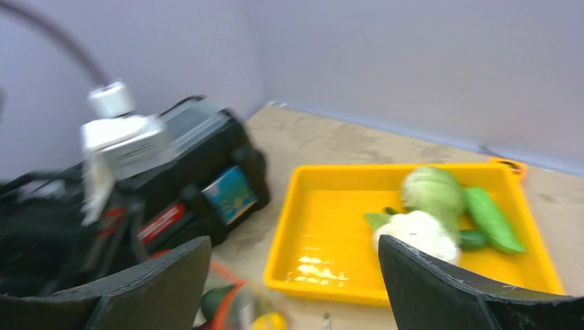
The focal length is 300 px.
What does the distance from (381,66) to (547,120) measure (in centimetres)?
31.3

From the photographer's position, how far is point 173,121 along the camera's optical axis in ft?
1.727

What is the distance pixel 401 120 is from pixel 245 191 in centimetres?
40.3

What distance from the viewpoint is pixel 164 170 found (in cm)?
43.4

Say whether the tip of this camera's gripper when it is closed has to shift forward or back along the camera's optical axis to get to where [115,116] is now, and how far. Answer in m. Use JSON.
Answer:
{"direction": "forward", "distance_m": 0.056}

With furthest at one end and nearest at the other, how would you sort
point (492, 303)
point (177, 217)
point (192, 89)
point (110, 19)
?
point (192, 89) > point (110, 19) > point (177, 217) > point (492, 303)

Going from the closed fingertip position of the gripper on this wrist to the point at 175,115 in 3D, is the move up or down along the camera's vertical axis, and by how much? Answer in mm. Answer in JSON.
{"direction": "up", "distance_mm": 132}

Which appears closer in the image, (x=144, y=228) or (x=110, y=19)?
(x=144, y=228)

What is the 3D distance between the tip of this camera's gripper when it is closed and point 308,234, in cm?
40.6

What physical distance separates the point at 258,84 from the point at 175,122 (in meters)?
0.422

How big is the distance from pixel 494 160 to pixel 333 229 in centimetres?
32.8

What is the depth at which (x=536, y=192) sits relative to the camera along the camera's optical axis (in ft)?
1.665

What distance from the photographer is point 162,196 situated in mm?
443

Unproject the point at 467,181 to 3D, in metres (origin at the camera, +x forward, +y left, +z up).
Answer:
(0.516, -0.295, -0.022)

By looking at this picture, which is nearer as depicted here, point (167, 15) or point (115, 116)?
point (115, 116)

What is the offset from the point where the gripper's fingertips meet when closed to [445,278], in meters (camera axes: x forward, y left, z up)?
(-0.059, -0.046, 0.004)

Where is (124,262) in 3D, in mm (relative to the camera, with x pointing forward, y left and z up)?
(235, 137, -74)

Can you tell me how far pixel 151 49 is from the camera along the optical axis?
0.624 m

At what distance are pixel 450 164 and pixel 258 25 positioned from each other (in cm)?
57.0

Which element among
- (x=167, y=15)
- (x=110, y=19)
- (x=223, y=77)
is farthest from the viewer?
(x=223, y=77)

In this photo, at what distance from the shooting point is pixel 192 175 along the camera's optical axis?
0.461m

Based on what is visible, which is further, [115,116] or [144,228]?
[144,228]

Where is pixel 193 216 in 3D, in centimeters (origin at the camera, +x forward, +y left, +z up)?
(47.7, 16.5, -7.7)

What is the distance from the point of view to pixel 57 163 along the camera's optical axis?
55.0 cm

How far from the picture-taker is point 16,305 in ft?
0.146

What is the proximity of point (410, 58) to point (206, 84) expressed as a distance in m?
0.483

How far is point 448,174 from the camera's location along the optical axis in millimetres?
474
